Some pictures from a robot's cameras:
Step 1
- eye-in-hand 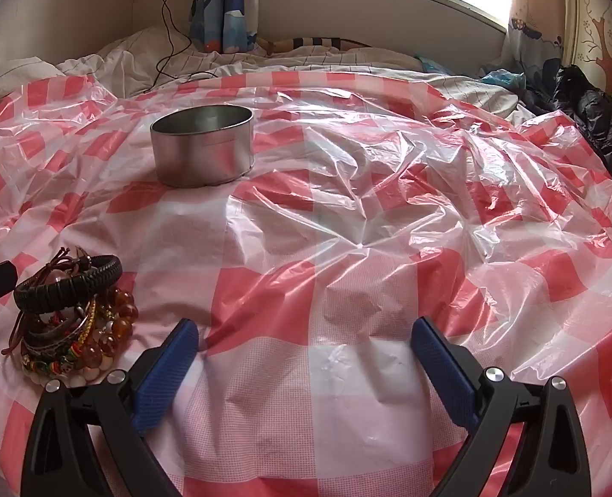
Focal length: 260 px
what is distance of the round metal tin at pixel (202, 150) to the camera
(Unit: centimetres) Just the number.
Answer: 18.3
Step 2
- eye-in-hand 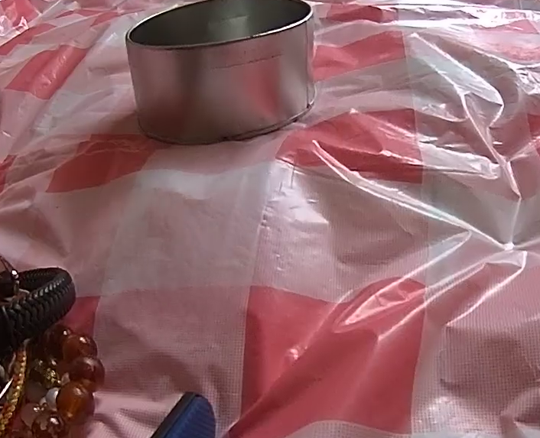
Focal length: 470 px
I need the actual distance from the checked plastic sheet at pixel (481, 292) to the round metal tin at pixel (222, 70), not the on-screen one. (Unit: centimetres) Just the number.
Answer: 14.2
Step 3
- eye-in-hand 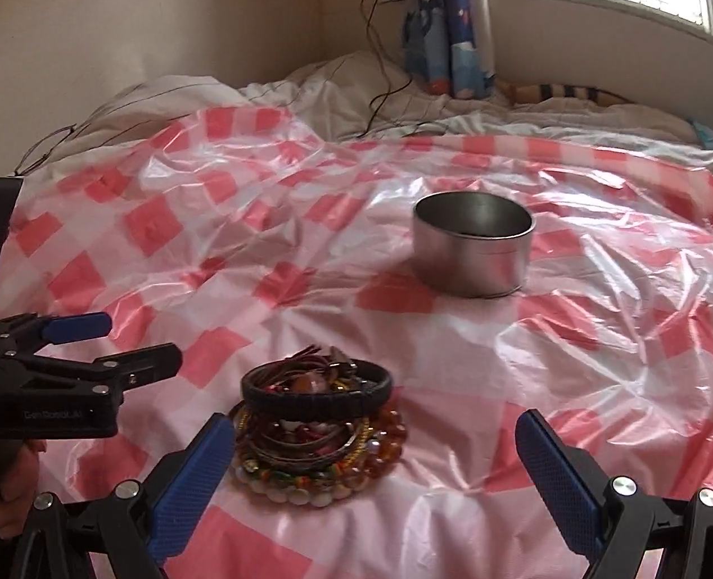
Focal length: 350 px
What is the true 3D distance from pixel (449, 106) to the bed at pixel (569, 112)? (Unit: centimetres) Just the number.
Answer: 31.7
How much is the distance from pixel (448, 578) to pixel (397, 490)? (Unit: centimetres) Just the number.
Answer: 4.9
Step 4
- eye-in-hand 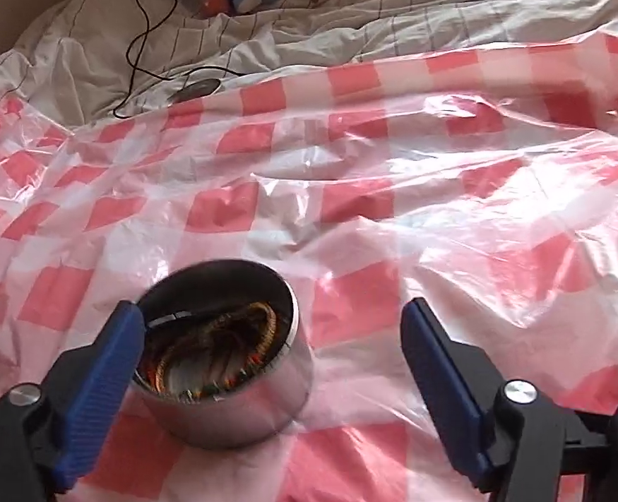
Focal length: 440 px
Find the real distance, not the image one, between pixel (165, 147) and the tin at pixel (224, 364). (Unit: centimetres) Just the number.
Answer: 33.1
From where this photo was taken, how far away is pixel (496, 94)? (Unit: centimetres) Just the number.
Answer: 39.5
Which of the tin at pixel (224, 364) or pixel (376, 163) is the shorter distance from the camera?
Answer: tin at pixel (224, 364)
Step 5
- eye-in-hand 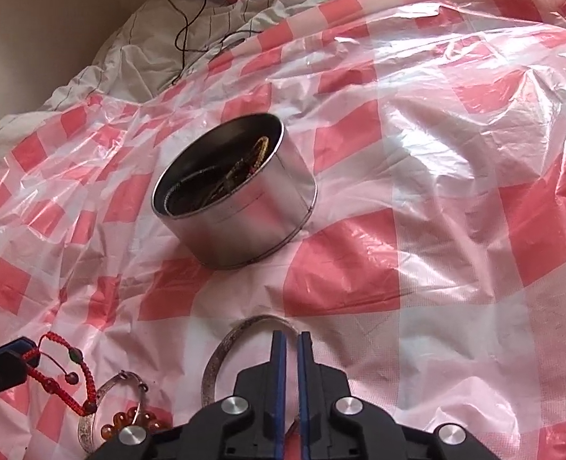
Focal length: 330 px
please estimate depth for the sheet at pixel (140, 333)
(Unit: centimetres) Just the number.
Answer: 19.7
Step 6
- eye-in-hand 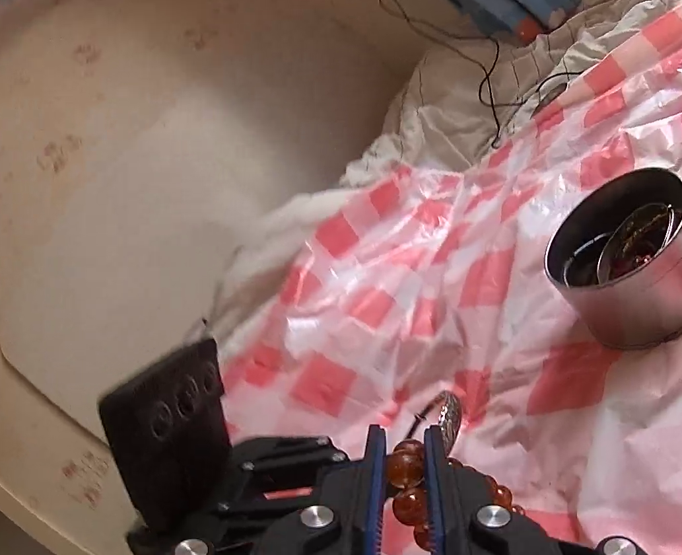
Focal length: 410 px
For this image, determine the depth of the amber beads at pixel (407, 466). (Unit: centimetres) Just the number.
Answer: 11.2
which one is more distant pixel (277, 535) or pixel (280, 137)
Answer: pixel (280, 137)
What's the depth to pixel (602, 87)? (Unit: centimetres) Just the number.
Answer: 39.4
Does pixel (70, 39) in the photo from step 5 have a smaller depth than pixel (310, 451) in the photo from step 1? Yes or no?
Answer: No
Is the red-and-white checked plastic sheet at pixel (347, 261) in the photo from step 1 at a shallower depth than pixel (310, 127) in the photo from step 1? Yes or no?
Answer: Yes
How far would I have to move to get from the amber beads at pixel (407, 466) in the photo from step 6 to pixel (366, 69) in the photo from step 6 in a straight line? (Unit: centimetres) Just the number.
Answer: 126.3
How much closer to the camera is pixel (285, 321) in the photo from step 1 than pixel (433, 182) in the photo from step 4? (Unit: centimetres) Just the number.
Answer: 22.5
